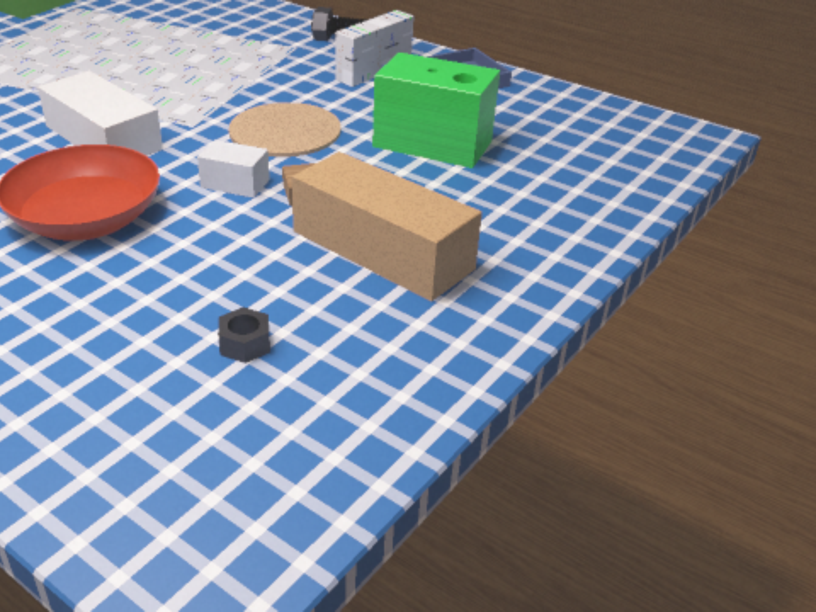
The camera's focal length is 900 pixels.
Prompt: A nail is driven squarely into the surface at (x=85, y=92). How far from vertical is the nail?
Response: 0 degrees.

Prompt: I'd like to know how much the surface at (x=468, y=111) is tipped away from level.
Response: 90 degrees.

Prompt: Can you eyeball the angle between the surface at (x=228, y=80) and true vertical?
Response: 90 degrees.

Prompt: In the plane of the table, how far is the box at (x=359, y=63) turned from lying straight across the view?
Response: 48 degrees.

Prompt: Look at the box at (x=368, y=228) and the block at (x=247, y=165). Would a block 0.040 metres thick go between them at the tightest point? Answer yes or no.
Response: Yes.

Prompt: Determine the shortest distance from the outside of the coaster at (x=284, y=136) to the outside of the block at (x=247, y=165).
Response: 0.038 metres.

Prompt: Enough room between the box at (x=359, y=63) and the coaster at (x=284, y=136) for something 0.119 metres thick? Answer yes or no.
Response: No.

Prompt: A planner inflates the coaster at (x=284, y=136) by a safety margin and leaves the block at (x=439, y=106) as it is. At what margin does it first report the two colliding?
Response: 0.034 metres.

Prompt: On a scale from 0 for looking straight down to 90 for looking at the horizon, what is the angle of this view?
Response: 53 degrees.

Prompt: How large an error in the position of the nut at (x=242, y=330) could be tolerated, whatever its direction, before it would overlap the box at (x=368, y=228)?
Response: 0.099 metres.

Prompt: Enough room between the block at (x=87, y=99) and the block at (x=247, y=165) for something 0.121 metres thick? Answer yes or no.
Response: No.

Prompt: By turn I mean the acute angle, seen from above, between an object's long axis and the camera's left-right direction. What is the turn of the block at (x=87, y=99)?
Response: 43 degrees.

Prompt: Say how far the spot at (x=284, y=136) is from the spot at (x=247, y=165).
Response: 0.104 metres.

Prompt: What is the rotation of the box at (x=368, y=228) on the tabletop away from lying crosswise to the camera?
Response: 38 degrees.

